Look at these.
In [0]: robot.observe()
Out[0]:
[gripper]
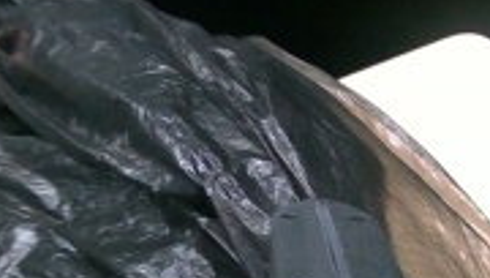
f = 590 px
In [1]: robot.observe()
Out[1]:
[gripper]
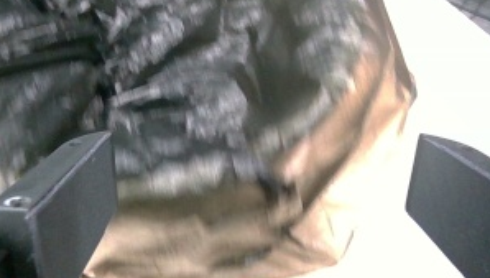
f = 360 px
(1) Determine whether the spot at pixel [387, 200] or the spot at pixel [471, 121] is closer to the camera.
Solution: The spot at pixel [387, 200].
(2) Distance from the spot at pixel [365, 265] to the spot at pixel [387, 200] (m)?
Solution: 0.06 meters.
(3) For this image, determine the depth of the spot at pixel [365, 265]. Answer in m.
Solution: 0.30 meters.
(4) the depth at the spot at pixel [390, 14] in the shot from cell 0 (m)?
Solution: 1.32 meters.
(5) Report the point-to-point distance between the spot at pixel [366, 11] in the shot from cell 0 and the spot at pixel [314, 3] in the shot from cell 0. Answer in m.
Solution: 0.12 meters.
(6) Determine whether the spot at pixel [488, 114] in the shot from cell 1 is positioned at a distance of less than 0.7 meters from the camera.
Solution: Yep.
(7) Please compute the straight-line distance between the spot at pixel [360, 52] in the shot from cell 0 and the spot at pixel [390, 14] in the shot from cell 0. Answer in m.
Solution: 0.10 meters.
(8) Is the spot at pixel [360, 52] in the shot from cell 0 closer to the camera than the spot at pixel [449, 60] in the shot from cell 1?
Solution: Nope.
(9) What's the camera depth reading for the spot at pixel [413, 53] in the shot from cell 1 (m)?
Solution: 0.42 meters.
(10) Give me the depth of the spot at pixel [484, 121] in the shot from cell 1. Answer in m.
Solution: 0.38 meters.
